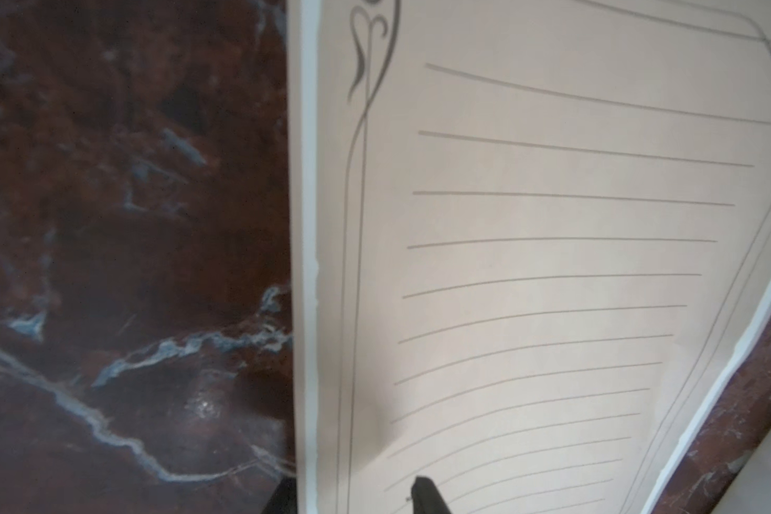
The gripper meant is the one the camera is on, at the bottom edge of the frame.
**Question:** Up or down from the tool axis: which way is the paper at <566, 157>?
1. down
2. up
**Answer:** 2

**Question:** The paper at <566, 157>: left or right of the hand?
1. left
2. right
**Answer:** 2

